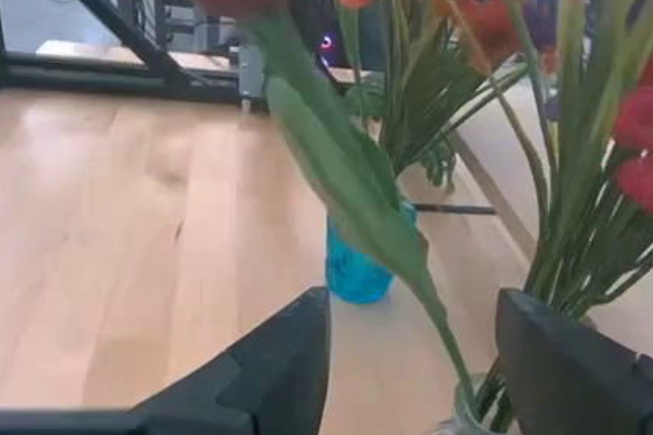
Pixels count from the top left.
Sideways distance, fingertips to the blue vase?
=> 13 millimeters to the left
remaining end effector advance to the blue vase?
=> 269 millimeters
